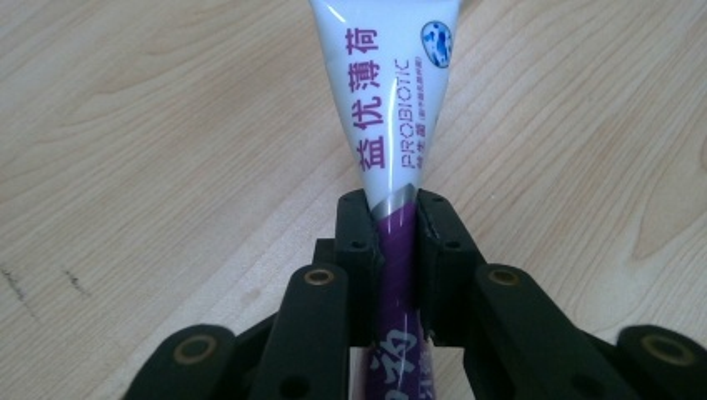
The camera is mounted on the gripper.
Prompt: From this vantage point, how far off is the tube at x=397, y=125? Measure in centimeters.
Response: 8.7cm

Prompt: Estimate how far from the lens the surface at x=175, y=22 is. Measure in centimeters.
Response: 18.3cm

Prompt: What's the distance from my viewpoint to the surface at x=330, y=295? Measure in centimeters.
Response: 6.7cm

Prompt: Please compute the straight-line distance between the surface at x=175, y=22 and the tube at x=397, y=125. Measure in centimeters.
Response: 15.7cm

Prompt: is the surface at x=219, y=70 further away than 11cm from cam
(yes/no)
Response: yes

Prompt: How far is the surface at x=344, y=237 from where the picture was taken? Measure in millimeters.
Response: 82mm

